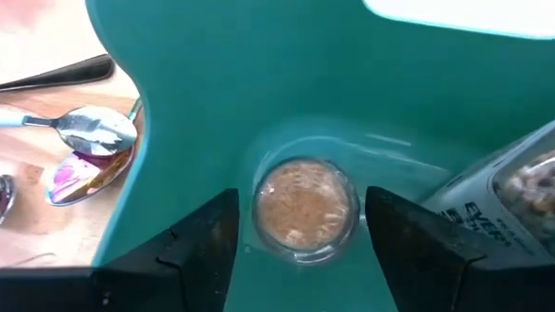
Quick one: the small round spice jar at (304, 209) or the spot at (255, 171), which is farther out from the camera?
Options: the small round spice jar at (304, 209) | the spot at (255, 171)
Answer:
the spot at (255, 171)
Quick one: the spot at (238, 0) or the spot at (72, 118), which is farther out from the camera?
Options: the spot at (72, 118) | the spot at (238, 0)
Answer:
the spot at (72, 118)
Quick one: the spot at (314, 21) or the spot at (360, 268), which is farther out from the camera?
Options: the spot at (314, 21) | the spot at (360, 268)
Answer:
the spot at (360, 268)
Quick one: the spot at (235, 112) or the spot at (552, 77), which is farther out from the camera?
Options: the spot at (552, 77) | the spot at (235, 112)
Answer:
the spot at (235, 112)
Straight-line distance, the spot at (552, 77) to the small round spice jar at (304, 209)?
Options: 6.4 inches | 3.6 inches | 2.0 inches | 1.2 inches
Answer:
3.6 inches
Roughly how far is the spot at (235, 112) from the spot at (314, 21) in the actual scene?
Options: 2.1 inches | 1.0 inches | 0.5 inches | 4.4 inches
Answer:
2.1 inches
